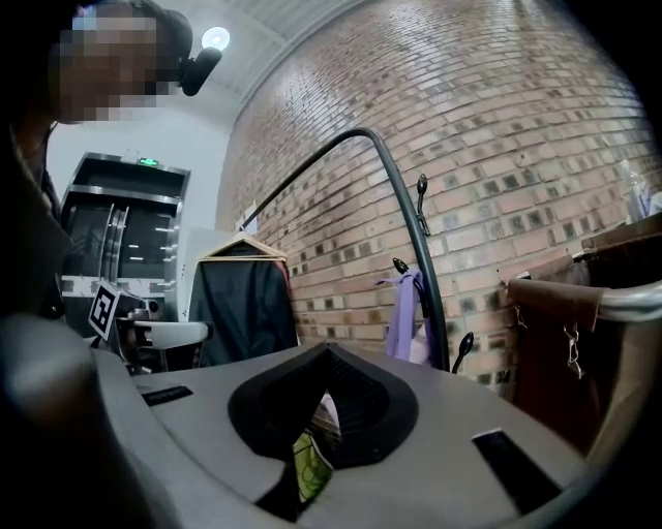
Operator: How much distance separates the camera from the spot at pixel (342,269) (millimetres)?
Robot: 622 millimeters
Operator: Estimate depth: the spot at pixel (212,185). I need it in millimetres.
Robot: 2184 millimeters
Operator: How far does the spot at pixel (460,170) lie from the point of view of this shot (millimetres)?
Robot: 360 millimeters
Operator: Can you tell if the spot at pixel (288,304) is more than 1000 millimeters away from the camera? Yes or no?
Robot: no
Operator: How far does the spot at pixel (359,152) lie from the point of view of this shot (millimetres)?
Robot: 588 millimeters
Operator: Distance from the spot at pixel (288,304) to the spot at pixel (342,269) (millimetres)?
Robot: 344 millimeters
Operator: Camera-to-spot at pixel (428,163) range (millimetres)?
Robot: 422 millimeters
